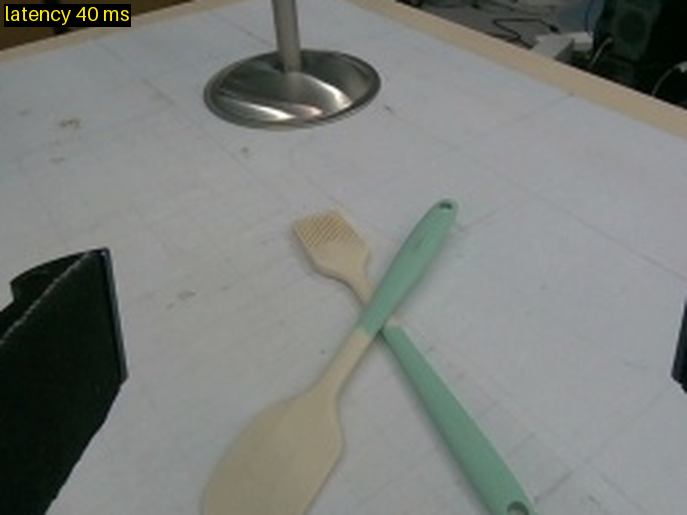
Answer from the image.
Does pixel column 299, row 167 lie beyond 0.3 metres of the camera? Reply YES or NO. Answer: YES.
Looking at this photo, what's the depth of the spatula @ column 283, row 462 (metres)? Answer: 0.233
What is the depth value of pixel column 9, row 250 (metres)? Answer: 0.342
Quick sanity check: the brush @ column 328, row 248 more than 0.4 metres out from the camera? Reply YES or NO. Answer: NO.
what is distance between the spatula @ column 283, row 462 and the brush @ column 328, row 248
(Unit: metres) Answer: 0.125
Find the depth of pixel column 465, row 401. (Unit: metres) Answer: 0.252
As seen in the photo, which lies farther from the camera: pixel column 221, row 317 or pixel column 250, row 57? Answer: pixel column 250, row 57
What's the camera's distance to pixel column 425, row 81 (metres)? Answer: 0.490
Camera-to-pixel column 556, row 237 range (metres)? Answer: 0.330
